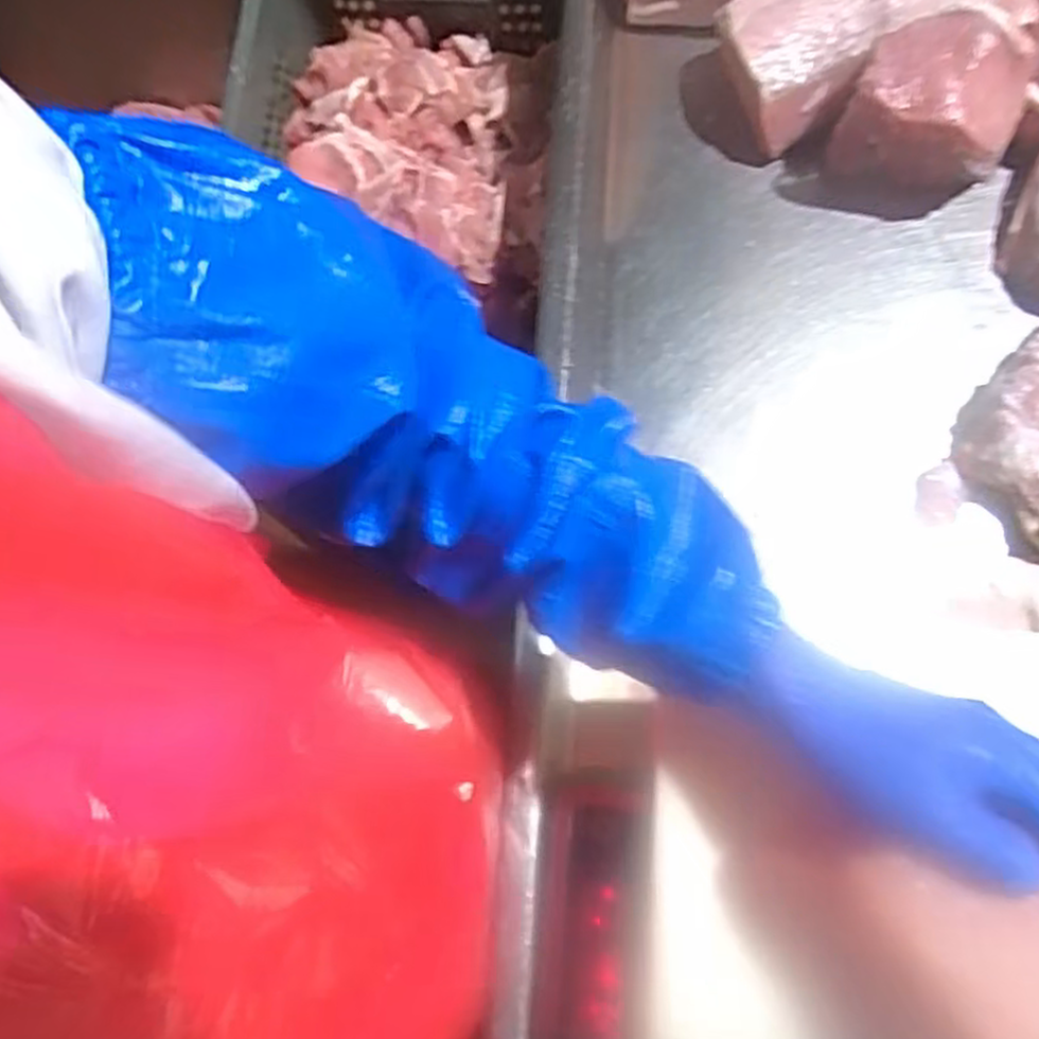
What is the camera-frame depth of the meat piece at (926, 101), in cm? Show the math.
Edges: (842, 108), (1025, 107)
True size across the line of sight ≈ 13.7 cm
Size in pixels = √((1025 - 842)² + (108 - 107)²) = 183 px
Focal length ≈ 800 px
Depth = focal length × true size / size in pixels = 800 × 13.7 / 183 = 59.9 cm
